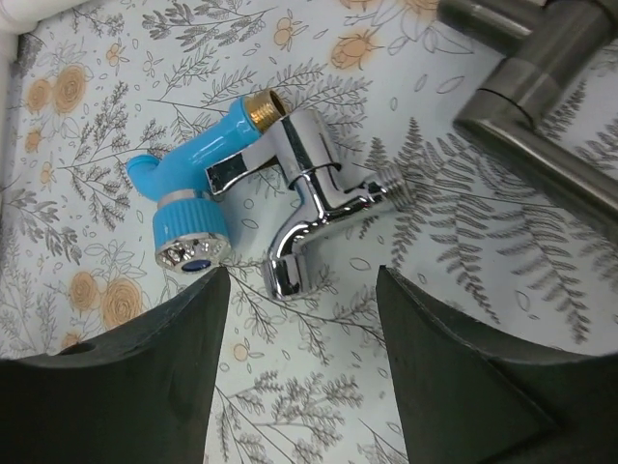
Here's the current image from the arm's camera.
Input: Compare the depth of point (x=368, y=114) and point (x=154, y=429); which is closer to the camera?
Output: Point (x=154, y=429)
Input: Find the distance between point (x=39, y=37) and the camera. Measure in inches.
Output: 12.6 inches
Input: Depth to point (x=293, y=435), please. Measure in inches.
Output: 7.3 inches
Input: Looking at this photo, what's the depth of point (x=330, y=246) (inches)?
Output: 7.4 inches
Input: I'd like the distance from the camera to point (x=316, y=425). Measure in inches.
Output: 7.1 inches
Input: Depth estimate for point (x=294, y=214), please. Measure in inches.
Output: 7.0 inches
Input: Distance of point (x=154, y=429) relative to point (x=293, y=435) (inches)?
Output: 5.0 inches
